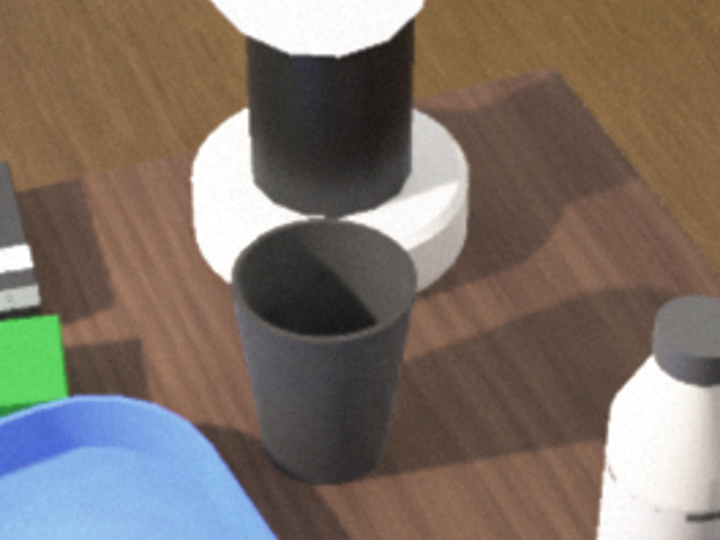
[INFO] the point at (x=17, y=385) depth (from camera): 35.0 in
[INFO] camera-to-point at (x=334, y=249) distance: 34.8 in
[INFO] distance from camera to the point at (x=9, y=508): 34.5 in
